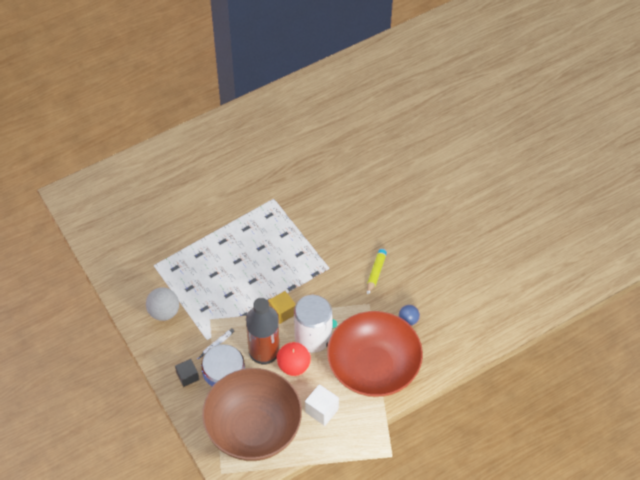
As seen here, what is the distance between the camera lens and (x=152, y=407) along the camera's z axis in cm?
360.1

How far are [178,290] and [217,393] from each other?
0.276 meters

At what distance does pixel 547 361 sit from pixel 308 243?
116.1cm

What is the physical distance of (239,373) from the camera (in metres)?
2.547

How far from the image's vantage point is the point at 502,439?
3555 millimetres

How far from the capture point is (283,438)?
252.5 cm

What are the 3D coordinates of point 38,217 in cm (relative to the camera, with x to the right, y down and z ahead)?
(-83.4, -6.7, 393.0)

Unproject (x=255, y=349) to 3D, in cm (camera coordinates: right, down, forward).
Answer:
(-12.5, 21.3, 258.0)

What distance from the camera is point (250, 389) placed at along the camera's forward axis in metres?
2.572

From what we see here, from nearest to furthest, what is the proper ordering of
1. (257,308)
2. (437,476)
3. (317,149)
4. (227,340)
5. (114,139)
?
(257,308) < (227,340) < (317,149) < (437,476) < (114,139)

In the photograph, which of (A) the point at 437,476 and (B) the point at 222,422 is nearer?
(B) the point at 222,422

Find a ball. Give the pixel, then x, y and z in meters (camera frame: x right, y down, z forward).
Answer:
(162, 304), at (-0.312, 0.128, 2.630)

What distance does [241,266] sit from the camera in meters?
2.750

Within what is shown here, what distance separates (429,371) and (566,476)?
1.044 m

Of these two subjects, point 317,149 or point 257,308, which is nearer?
point 257,308

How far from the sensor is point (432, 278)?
2737 millimetres

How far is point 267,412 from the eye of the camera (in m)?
2.568

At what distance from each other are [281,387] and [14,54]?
212.8cm
